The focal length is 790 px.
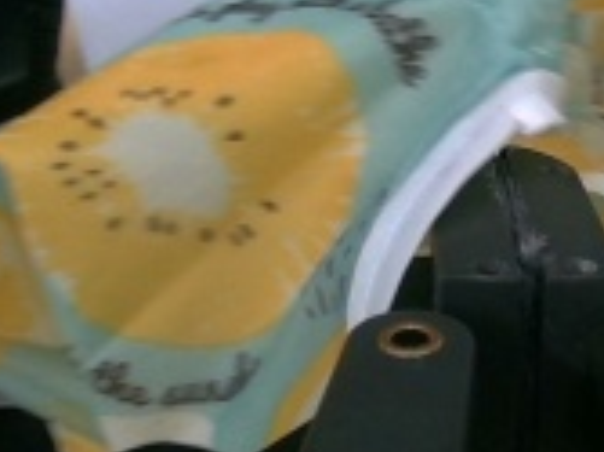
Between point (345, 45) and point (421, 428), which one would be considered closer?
point (421, 428)

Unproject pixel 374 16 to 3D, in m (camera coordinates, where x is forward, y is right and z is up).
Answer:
(0.122, 0.011, 0.033)

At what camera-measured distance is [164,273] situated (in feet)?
0.36

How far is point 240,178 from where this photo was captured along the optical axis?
12.2 centimetres

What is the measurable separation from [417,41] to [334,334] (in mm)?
47

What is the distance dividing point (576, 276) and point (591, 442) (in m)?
0.02

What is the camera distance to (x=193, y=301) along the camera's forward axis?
10.9 centimetres

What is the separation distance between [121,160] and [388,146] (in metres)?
0.04

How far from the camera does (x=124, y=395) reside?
0.11 m

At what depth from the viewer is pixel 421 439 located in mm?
61

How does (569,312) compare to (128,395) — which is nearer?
(569,312)

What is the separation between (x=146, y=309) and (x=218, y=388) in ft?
0.05

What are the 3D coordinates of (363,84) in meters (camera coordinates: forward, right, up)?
(0.113, 0.009, 0.020)

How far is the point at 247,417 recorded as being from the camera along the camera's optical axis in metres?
0.10

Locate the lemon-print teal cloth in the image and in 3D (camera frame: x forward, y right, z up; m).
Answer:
(229, 175), at (0.125, -0.011, 0.008)

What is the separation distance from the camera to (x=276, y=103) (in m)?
0.11

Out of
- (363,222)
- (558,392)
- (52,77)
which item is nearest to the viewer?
(558,392)

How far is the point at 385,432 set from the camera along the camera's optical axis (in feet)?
0.20
